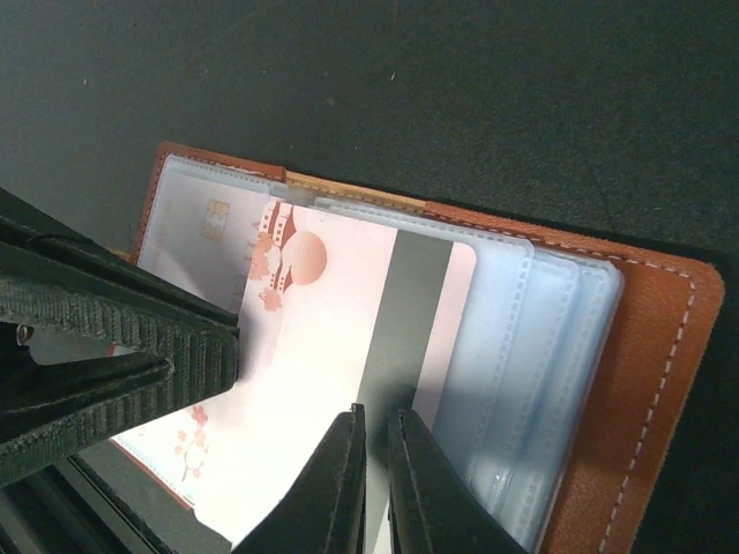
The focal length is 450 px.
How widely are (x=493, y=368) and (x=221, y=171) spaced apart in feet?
0.309

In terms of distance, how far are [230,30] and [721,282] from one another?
0.492 ft

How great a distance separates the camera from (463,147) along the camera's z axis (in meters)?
0.102

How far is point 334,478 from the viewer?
0.214 feet

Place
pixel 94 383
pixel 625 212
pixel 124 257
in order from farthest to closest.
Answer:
pixel 124 257 → pixel 94 383 → pixel 625 212

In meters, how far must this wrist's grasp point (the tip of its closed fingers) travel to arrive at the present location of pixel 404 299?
0.029

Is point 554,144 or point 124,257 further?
point 124,257

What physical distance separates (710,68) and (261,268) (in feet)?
0.333

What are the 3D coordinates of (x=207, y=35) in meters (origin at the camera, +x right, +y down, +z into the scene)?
(-0.053, -0.083, 0.152)

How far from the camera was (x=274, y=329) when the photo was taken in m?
0.113

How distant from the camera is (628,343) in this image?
0.081 metres

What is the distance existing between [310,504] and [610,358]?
0.195 ft

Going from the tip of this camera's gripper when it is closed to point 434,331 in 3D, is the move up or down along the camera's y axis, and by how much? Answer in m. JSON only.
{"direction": "up", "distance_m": 0.022}

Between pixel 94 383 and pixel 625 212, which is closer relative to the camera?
pixel 625 212

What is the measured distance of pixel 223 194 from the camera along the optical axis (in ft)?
0.420

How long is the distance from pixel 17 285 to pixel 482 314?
0.087 meters

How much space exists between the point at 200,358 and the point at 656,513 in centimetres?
9.5

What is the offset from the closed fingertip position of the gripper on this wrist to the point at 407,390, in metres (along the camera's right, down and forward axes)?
(0.006, -0.009, 0.001)

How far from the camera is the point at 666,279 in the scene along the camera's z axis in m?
0.079

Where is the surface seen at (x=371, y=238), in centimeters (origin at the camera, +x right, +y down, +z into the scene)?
(0.1, -0.9, 10.2)

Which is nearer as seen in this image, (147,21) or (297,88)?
(297,88)

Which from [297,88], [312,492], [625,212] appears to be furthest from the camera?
[297,88]

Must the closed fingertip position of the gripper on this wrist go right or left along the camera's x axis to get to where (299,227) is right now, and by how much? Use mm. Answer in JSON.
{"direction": "left", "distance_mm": 19}

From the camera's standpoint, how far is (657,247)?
0.267 ft

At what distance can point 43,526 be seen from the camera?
177mm

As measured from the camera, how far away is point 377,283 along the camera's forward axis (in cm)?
10.1

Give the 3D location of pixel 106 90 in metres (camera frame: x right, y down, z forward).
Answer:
(-0.105, -0.076, 0.181)
